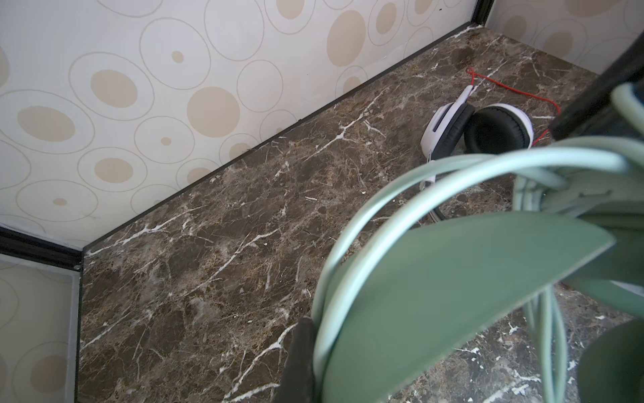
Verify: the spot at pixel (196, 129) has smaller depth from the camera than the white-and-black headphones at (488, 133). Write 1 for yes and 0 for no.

0

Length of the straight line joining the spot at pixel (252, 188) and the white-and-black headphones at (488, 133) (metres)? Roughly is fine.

0.44 m

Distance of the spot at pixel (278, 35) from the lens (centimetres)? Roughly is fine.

44 cm

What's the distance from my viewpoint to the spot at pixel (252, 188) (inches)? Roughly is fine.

19 in

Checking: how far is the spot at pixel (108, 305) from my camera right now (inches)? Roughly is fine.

17 in

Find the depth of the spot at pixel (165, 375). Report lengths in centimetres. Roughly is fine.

35 cm

